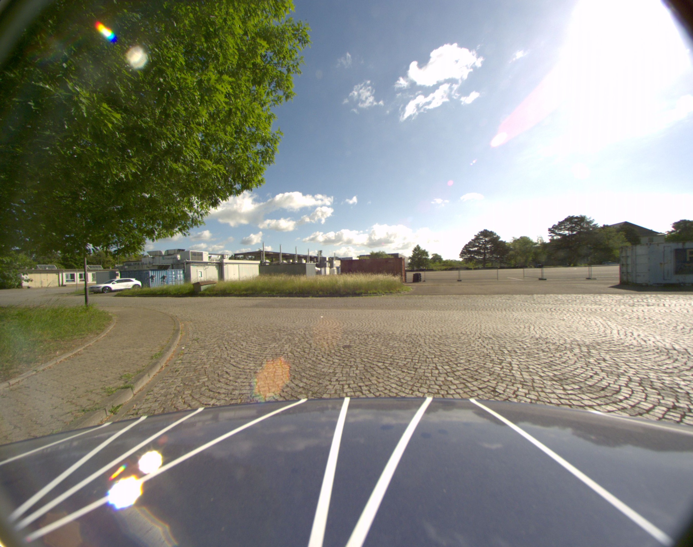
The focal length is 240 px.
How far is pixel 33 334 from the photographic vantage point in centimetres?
612

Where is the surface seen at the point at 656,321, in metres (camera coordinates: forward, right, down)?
(6.52, 8.27, 1.20)

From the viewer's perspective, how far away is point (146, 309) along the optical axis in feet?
44.6

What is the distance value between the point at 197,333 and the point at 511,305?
1129cm

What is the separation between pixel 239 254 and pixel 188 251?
76.3ft

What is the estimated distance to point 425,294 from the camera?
1539 centimetres

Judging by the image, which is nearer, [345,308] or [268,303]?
[345,308]

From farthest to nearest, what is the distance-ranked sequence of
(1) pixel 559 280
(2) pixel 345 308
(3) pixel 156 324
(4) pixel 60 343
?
(1) pixel 559 280
(2) pixel 345 308
(3) pixel 156 324
(4) pixel 60 343

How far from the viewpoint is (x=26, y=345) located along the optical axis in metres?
5.35

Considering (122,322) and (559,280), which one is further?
(559,280)

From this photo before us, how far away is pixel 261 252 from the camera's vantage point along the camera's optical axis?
194 ft

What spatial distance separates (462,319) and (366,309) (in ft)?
12.4

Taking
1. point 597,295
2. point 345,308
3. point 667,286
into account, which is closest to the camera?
point 345,308

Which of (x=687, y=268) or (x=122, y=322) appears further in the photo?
(x=687, y=268)

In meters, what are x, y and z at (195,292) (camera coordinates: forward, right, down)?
(20.65, -12.96, 1.39)

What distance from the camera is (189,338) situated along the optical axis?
22.3 feet

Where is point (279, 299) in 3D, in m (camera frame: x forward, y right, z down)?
(15.66, -4.37, 1.52)

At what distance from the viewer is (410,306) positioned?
1028 centimetres

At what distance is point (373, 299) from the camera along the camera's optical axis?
1383 cm

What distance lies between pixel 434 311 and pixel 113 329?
10.7 meters

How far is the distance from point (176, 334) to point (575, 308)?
43.2 ft

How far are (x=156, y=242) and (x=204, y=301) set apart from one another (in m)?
10.1

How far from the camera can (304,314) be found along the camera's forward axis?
379 inches
